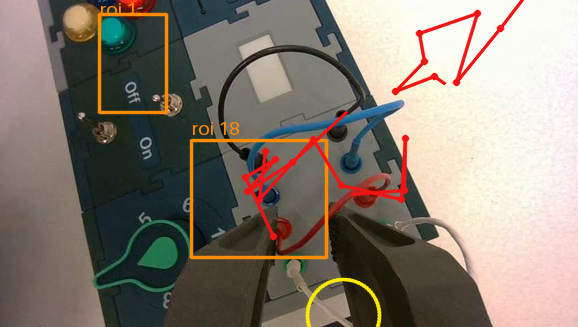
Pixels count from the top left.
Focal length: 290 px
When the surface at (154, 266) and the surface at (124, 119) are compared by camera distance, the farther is the surface at (124, 119).
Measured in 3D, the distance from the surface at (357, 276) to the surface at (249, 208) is 4 in.
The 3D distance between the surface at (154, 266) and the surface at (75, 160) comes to 4 in.
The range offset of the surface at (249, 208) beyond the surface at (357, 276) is 3 in.
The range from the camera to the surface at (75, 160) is 8 in.
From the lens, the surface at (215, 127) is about 8 in away.
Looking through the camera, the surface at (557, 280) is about 9 in away.
